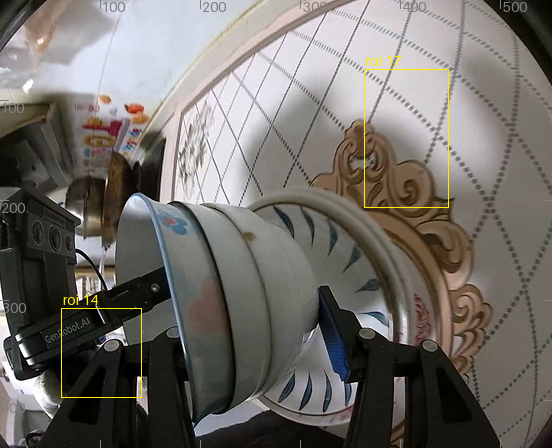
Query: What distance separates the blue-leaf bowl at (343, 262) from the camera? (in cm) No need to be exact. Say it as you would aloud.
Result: Fifteen centimetres
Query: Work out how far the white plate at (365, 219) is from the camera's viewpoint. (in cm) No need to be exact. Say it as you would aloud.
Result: Thirteen centimetres
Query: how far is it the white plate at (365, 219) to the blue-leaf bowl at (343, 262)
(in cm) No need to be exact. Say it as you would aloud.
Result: Four centimetres
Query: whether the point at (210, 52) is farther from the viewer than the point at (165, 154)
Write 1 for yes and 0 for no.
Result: 0
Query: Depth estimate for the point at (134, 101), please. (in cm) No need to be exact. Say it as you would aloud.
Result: Forty-four centimetres
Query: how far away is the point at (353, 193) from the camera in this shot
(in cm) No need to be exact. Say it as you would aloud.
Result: Seventeen centimetres
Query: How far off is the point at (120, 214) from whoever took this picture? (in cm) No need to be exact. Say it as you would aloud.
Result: Forty-nine centimetres
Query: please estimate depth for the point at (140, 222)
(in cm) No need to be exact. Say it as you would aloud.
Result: Eleven centimetres
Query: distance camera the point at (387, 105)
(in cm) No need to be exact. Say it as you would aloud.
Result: Fifteen centimetres
